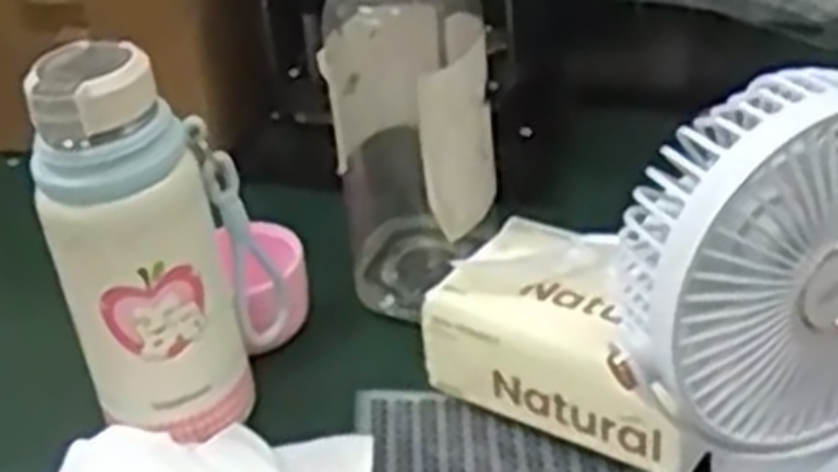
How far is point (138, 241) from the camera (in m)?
0.537
